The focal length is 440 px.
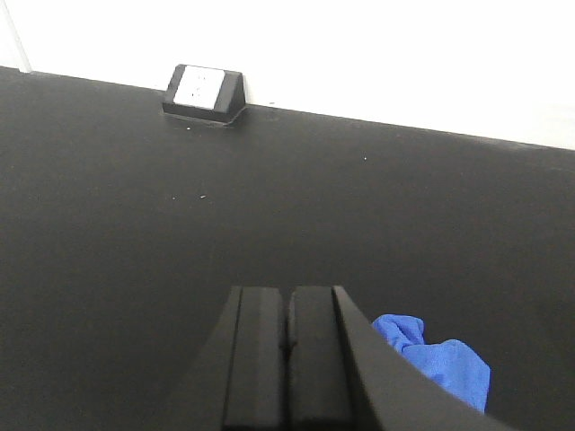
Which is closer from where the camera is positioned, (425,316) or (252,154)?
(425,316)

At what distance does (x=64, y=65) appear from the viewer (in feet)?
3.378

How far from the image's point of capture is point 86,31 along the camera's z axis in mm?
941

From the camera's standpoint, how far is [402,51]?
754 mm

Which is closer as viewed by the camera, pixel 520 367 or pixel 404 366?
pixel 404 366

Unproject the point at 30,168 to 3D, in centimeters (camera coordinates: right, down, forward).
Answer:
(-43.4, -5.7, 76.6)

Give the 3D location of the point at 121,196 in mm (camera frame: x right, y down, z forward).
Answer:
(-258, -8, 703)

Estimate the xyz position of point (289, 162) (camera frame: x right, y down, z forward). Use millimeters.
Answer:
(6, -68, 763)

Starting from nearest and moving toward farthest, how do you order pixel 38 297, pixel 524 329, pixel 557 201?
pixel 524 329
pixel 38 297
pixel 557 201

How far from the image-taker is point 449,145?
0.790 metres

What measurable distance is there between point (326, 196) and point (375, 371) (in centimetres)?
61.6

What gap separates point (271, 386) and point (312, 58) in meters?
0.796

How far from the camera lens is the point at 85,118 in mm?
891

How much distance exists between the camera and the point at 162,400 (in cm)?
44.9

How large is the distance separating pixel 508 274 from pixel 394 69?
397 mm

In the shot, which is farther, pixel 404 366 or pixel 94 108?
pixel 94 108

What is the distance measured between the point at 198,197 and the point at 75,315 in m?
0.243

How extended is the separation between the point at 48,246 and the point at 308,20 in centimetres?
54.4

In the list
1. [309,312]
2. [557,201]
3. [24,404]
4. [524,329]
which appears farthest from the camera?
[557,201]

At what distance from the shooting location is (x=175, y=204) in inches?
26.97

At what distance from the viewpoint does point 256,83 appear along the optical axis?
89.3 cm

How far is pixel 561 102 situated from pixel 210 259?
2.010 feet

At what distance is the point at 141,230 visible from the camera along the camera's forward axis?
0.641m
